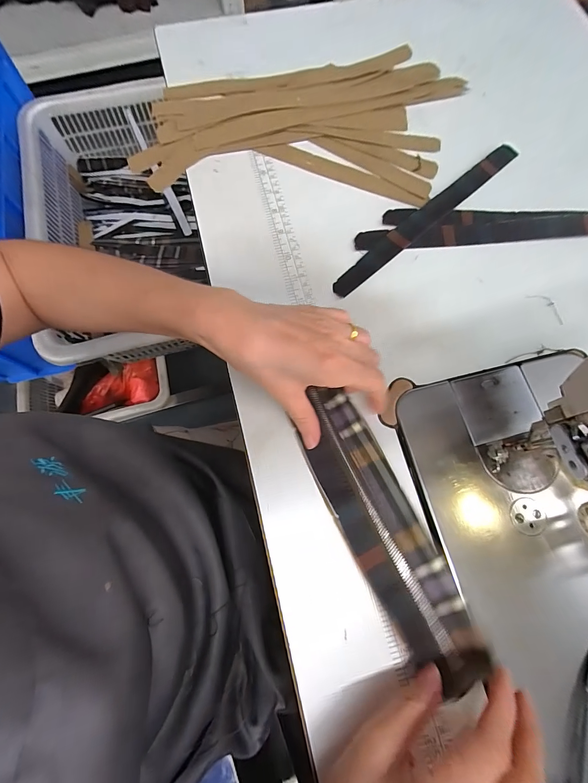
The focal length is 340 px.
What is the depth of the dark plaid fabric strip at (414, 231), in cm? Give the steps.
Opposite edges: (333, 291), (512, 147)
Physical span ≈ 22.6 cm
Apparent span = √((512 - 333)² + (291 - 147)²) = 230 px
Depth = focal length × physical span / apparent span = 340 × 22.6 / 230 = 33.4 cm
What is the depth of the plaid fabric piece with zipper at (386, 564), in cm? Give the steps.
Opposite edges: (307, 391), (472, 687)
Physical span ≈ 24.7 cm
Apparent span = √((472 - 307)² + (687 - 391)²) = 339 px
Depth = focal length × physical span / apparent span = 340 × 24.7 / 339 = 24.8 cm
